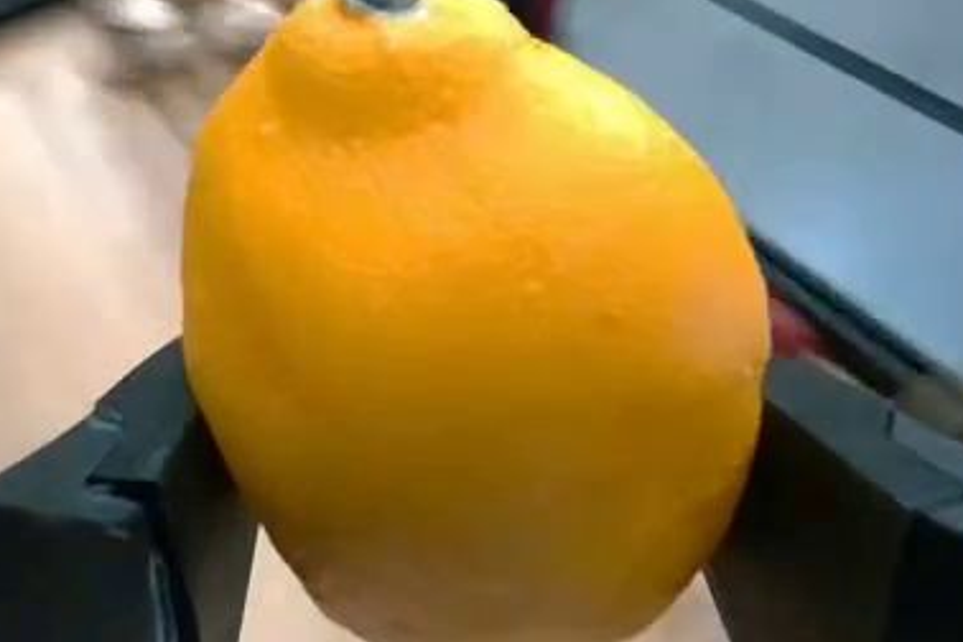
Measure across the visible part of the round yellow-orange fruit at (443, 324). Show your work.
Physical span ≈ 6.3 cm
Edges: (201, 125), (715, 547)
Span in the image = √((715 − 201)² + (547 − 125)²) = 665 px
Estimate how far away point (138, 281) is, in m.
0.43
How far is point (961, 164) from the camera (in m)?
1.53
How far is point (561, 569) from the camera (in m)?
0.07
